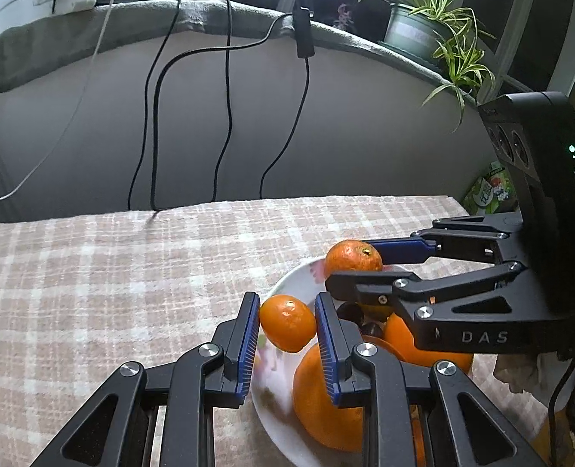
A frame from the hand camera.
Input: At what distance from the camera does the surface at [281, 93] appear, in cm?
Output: 33.1
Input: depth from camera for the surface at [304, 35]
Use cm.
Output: 25.7
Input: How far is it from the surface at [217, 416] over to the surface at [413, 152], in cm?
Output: 56.1
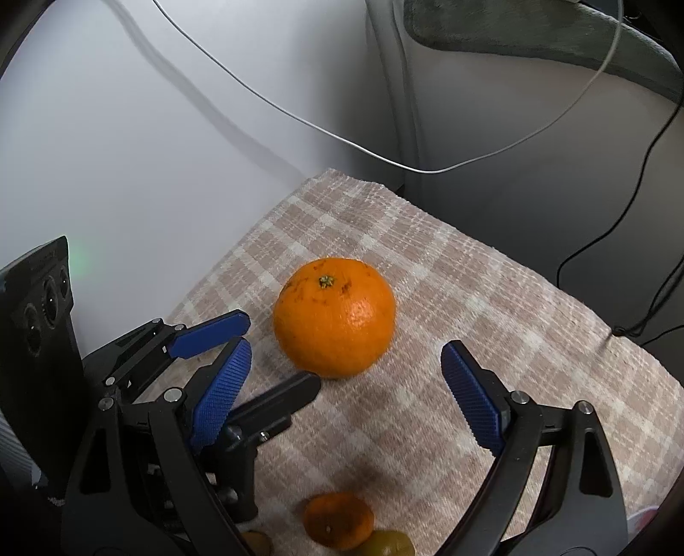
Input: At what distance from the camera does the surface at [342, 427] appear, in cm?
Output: 14.0
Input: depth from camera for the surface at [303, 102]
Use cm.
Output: 22.7
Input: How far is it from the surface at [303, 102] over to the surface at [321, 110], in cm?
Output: 2.6
